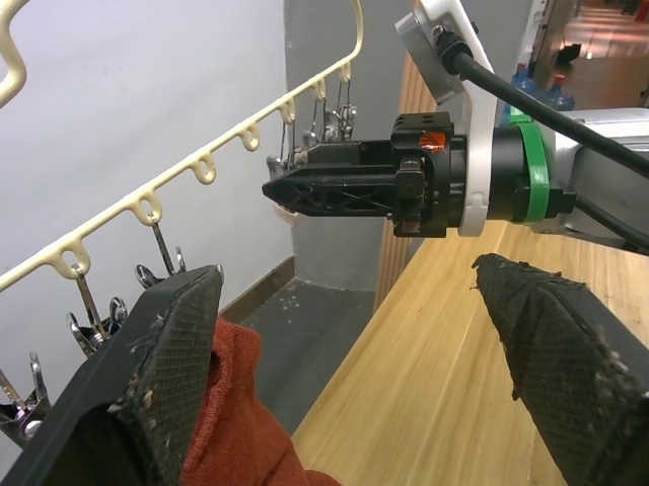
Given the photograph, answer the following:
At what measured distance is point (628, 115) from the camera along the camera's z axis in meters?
0.175

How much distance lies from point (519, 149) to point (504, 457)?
0.260 m

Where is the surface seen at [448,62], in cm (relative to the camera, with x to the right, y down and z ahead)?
(4.8, -6.6, 14.6)

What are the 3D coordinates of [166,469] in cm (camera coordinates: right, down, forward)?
(-2.6, 3.9, 6.6)

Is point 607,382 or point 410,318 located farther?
point 410,318

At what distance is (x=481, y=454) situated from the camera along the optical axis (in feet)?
1.032

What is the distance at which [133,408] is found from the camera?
0.058m

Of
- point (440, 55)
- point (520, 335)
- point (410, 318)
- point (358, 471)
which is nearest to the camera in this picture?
point (520, 335)

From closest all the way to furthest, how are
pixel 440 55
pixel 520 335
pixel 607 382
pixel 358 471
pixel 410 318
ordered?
1. pixel 607 382
2. pixel 520 335
3. pixel 440 55
4. pixel 358 471
5. pixel 410 318

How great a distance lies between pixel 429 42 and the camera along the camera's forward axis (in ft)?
0.524

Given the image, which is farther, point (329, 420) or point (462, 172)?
point (329, 420)

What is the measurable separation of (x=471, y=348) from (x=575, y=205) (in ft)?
0.882

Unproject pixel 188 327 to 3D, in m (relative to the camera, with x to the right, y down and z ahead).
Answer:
(-0.025, 0.017, 0.076)

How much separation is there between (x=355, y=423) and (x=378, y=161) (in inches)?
9.04

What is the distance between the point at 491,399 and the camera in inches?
13.98

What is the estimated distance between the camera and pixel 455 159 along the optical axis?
0.181 meters

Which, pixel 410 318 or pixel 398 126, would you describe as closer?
pixel 398 126

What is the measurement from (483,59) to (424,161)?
48 mm

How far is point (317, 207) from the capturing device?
197 millimetres

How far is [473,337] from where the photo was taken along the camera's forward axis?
1.363 ft

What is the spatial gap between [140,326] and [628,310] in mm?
545

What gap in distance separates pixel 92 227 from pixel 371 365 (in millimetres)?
315

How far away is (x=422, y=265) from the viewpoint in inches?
20.44
